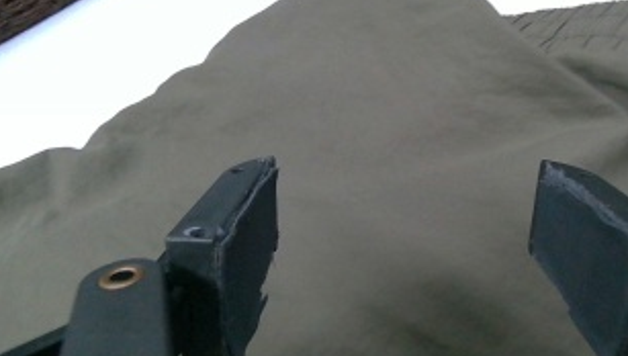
Along the viewing direction, how far away is the point at (68, 70)? Reply in plain English.
=> From the lens, the point at (68, 70) is about 0.319 meters away.
Can you tell how far the point at (354, 336) is from the camera? Reply in plain English.
=> The camera is separated from the point at (354, 336) by 0.147 meters.
I'd like the distance from the camera to the point at (295, 240). Reply in plain English.
=> The range from the camera to the point at (295, 240) is 0.172 meters.
